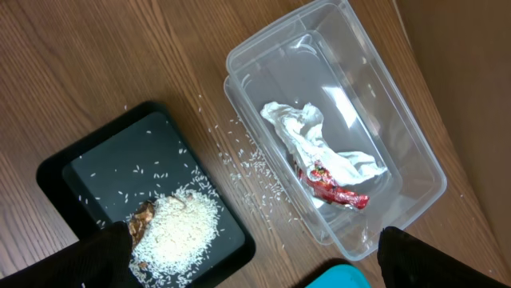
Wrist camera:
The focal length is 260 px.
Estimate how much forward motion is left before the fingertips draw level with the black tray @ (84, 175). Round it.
24 cm.
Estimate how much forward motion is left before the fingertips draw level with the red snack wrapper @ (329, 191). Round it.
26 cm.
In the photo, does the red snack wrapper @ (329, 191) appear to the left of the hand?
No.
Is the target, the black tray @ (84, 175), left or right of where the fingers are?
Left.
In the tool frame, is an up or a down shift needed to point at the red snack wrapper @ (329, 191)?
Down.
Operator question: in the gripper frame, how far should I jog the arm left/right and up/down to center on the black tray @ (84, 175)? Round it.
25 cm to the left, then 13 cm down.
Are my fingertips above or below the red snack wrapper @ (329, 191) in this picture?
Below.
